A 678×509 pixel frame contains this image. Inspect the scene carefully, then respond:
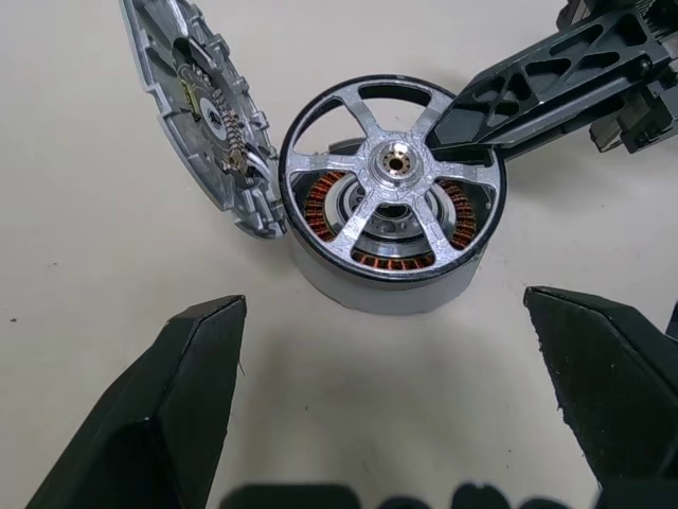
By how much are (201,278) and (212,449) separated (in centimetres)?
10.5

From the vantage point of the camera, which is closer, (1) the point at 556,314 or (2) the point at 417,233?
(1) the point at 556,314

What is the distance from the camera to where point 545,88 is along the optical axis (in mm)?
131

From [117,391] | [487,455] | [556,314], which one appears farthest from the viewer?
[487,455]

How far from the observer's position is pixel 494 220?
140 mm

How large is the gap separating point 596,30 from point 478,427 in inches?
5.30

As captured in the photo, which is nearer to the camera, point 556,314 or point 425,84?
point 556,314

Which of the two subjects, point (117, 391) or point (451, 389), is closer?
point (117, 391)

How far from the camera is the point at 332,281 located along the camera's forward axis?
0.159 m

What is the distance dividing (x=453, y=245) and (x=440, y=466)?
73mm

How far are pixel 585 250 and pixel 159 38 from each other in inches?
7.37

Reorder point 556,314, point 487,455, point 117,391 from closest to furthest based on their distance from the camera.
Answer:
1. point 117,391
2. point 556,314
3. point 487,455

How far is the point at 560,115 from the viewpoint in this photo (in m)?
0.132

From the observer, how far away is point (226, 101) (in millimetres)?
141

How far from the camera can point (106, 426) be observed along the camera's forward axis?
2.30 inches

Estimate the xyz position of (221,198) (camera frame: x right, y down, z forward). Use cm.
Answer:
(-3.0, -1.5, 10.6)

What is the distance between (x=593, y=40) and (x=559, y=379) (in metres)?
0.107

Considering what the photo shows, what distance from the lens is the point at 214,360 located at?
0.081 m

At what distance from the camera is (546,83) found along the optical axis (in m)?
0.132

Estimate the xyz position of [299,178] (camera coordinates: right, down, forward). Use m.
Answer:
(-0.015, -0.028, 0.152)

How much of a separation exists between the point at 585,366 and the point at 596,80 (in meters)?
0.094

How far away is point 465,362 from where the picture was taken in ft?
0.516

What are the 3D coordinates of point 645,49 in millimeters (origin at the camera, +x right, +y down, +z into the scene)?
(90, -61, 123)
